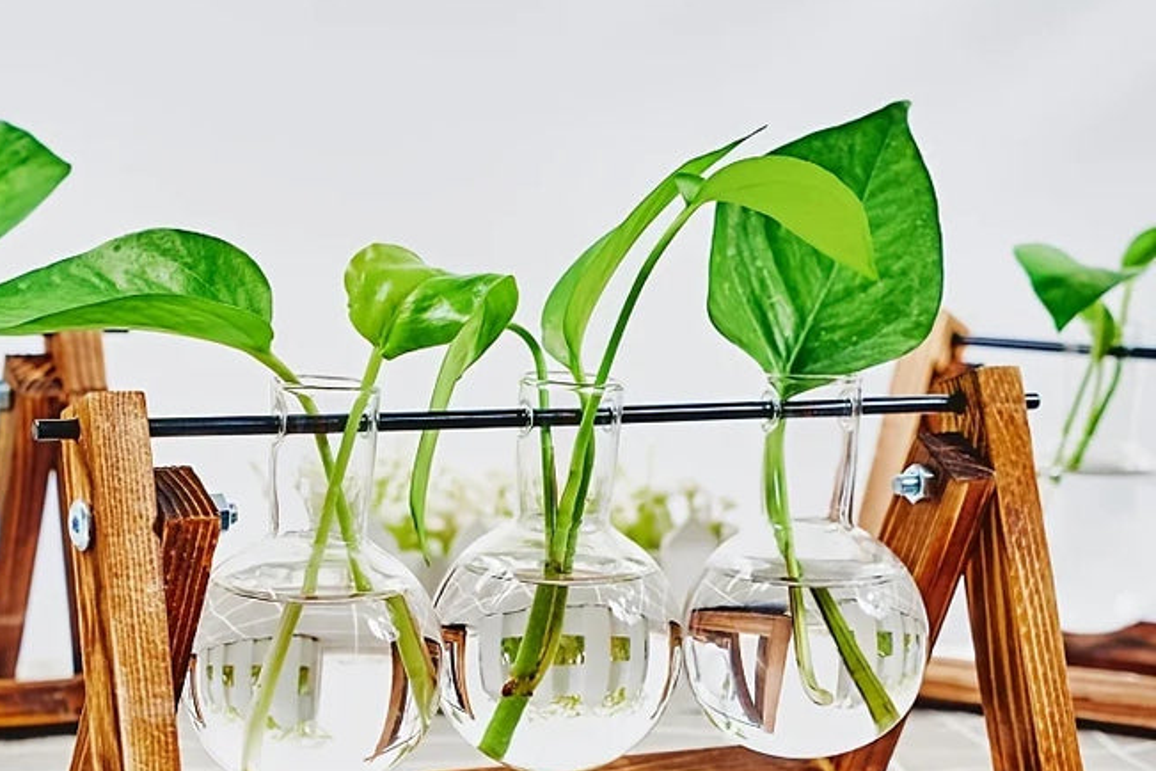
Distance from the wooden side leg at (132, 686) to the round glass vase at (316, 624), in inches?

2.1 inches

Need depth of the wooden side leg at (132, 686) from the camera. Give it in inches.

28.6 inches

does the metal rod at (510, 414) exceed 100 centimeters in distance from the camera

no

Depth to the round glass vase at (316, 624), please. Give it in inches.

28.0 inches

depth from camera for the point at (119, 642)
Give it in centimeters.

72.9 centimeters

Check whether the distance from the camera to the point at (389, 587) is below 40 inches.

yes

